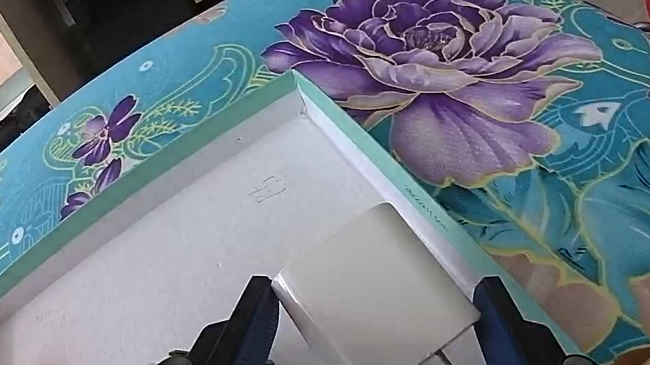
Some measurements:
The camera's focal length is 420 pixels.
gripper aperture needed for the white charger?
The white charger is roughly 1.5 in across.
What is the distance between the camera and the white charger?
Seen from the camera, the white charger lies at a depth of 4.0 in.
